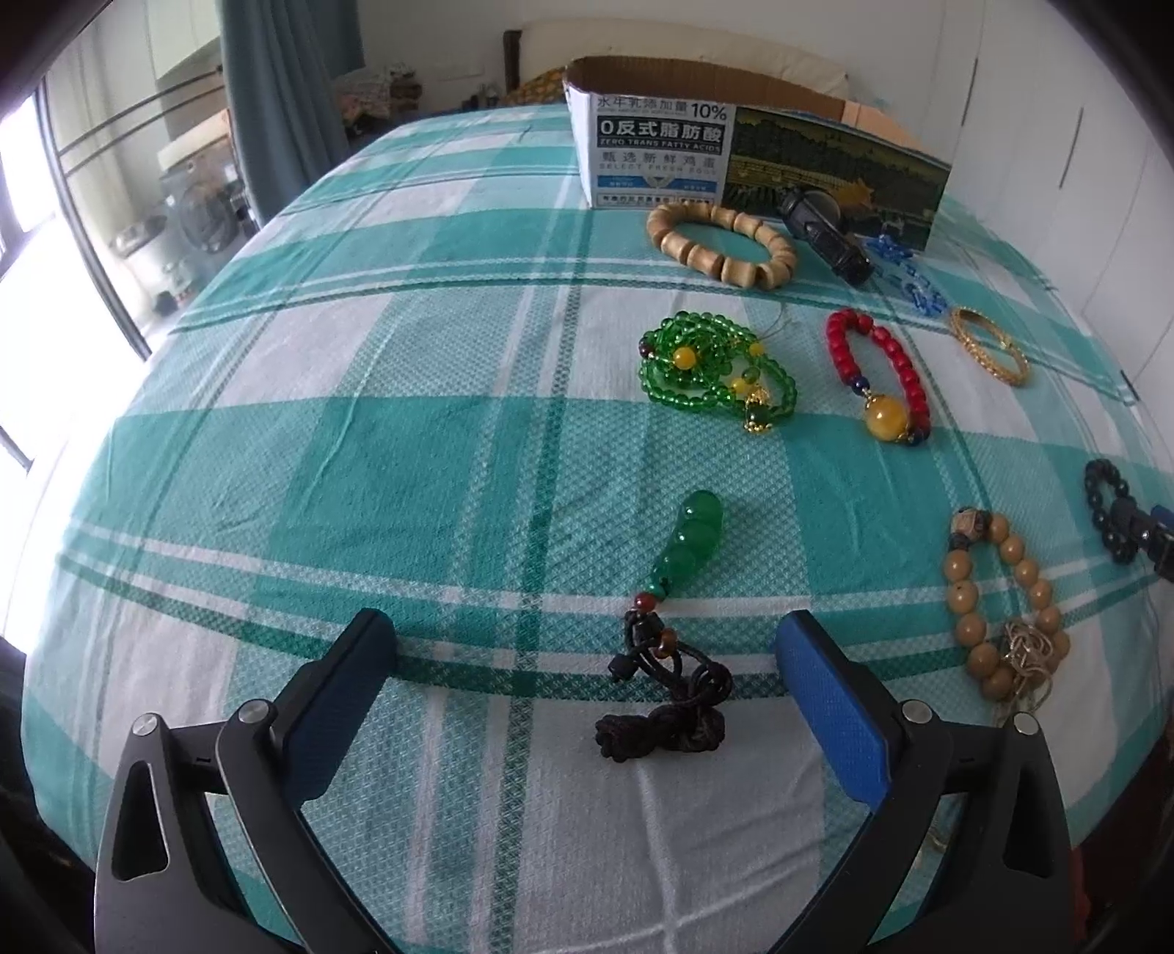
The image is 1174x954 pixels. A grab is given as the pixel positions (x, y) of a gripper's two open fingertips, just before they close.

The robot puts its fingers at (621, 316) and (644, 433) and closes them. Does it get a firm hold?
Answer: No

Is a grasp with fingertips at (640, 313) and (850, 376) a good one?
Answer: No

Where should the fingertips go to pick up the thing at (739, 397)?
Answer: [[609, 347], [798, 407]]

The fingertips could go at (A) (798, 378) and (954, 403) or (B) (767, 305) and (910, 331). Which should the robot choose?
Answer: A

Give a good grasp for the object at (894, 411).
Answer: [[817, 382], [934, 382]]

